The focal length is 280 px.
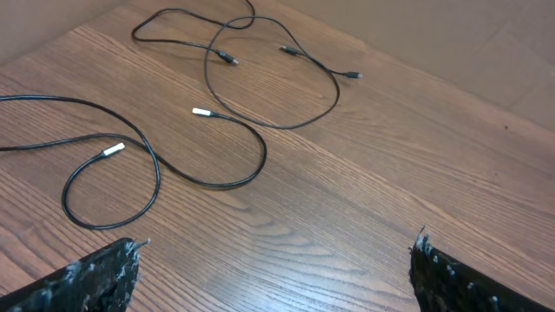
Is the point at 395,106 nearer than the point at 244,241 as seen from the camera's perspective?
No

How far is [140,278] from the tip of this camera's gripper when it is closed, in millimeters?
300

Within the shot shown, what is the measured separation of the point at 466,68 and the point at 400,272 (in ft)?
1.70

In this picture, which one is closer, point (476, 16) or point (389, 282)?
point (389, 282)

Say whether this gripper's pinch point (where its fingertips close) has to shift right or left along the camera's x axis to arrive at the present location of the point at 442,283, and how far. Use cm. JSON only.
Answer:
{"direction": "right", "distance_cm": 4.7}

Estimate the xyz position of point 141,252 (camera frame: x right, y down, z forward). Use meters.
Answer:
(-0.166, 0.116, 0.340)

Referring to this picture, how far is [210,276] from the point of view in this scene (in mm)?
341

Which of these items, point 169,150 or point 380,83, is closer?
point 169,150

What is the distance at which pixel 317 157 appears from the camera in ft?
1.55

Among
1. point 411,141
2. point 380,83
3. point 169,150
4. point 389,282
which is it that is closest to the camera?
point 389,282

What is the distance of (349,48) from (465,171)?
37.0cm

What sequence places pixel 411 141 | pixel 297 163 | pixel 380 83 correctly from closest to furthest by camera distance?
pixel 297 163
pixel 411 141
pixel 380 83

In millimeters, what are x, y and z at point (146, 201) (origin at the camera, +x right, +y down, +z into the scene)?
(-177, 60, 375)

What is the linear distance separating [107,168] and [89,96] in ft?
0.47

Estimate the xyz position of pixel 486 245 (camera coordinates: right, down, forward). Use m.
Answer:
(0.333, 0.142, 0.445)

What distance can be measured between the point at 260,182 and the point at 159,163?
150 millimetres

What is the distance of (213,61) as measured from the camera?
1.802ft

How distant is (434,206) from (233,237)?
334 mm

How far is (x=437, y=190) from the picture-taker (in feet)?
1.60

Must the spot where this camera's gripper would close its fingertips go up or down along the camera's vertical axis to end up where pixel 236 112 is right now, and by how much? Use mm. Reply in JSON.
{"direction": "up", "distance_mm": 111}

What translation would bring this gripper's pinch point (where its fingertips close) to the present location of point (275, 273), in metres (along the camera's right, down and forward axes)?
(-0.003, 0.115, 0.263)

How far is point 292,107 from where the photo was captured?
52.5 centimetres

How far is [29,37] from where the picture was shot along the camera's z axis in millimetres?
483

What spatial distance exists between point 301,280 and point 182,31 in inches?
20.68

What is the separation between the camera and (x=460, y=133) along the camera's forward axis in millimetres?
583

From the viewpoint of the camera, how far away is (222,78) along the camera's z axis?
0.53 meters

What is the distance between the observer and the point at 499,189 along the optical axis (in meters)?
0.52
